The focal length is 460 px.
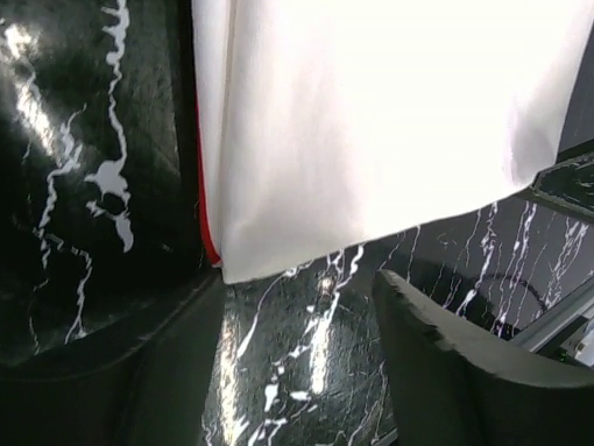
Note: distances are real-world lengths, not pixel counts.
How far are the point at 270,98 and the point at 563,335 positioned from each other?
48.7cm

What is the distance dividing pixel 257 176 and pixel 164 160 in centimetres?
2.7

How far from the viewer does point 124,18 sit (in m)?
0.107

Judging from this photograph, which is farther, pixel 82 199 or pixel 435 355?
pixel 82 199

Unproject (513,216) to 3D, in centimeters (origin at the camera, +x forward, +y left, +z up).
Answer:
(29.3, -14.1, 0.5)

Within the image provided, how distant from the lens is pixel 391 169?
0.584 ft

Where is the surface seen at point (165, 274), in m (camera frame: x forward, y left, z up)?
(0.139, 0.040, -0.016)

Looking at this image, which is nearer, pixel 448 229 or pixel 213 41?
pixel 213 41

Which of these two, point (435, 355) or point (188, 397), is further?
point (188, 397)

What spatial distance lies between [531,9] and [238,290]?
0.178 meters

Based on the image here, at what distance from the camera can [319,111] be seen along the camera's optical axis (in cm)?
14.4

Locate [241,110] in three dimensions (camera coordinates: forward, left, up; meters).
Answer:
(0.125, 0.015, 0.031)

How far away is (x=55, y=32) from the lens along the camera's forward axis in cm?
9.9

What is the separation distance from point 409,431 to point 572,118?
276 millimetres

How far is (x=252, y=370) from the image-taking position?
18.1 centimetres

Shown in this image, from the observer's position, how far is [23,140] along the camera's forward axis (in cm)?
10.2

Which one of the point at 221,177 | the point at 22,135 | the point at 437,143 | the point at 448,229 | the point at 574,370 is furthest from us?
the point at 448,229

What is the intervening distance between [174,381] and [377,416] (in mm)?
205

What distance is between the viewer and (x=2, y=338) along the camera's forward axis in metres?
0.115

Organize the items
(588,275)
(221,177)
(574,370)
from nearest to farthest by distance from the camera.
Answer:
(574,370) → (221,177) → (588,275)

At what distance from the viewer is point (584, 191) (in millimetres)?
216

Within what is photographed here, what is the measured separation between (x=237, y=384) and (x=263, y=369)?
0.042ft

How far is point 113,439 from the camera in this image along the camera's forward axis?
68mm
